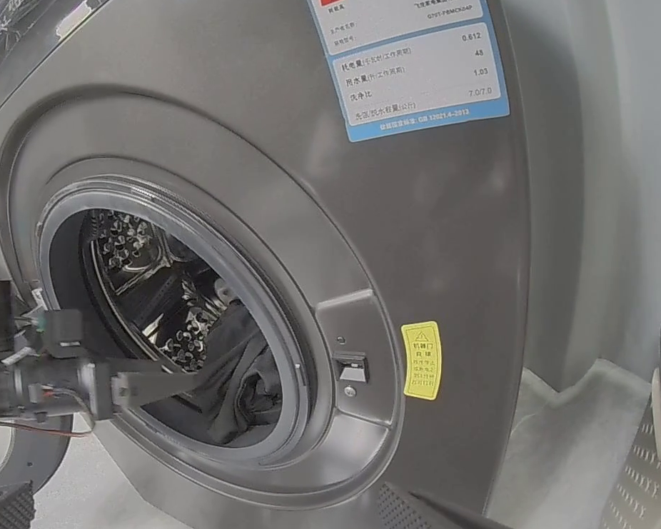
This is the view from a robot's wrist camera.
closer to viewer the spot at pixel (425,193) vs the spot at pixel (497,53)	The spot at pixel (497,53).
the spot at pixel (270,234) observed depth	8.4 in.
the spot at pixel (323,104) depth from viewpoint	6.4 in.
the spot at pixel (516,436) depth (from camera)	26.1 in.
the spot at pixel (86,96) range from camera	7.6 in.
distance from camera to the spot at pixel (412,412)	9.0 in.
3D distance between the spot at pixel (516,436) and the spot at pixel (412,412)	22.7 in.
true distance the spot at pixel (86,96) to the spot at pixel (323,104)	6.2 in.
